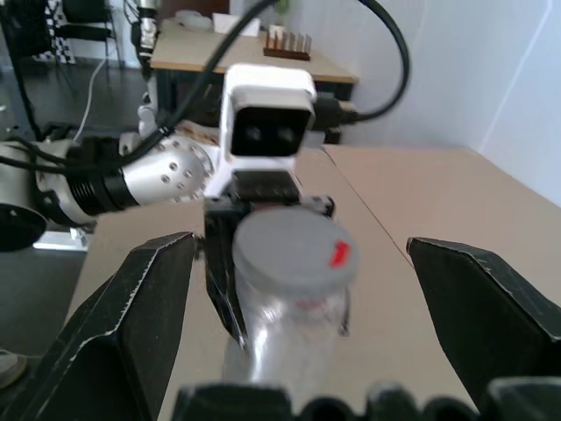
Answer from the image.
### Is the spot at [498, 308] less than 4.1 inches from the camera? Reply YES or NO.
YES

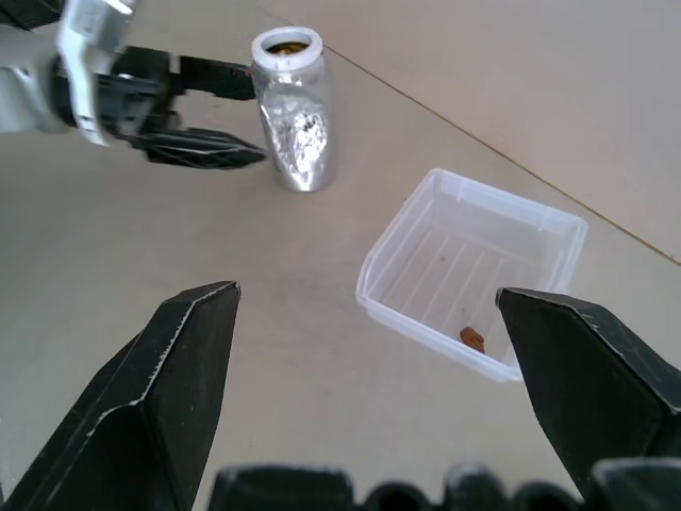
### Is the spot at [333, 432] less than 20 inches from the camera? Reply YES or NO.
YES

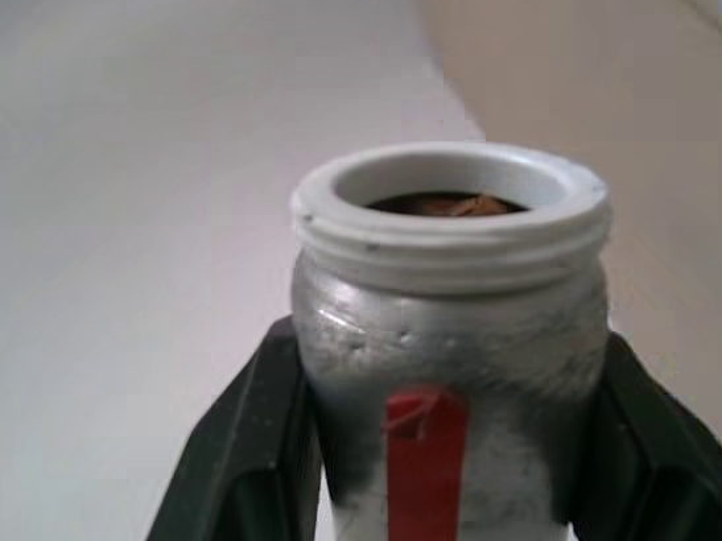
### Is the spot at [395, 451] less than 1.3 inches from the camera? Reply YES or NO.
NO

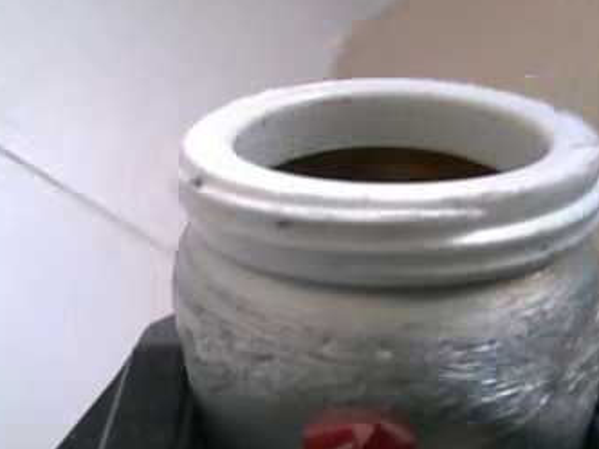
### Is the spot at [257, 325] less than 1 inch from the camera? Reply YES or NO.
NO

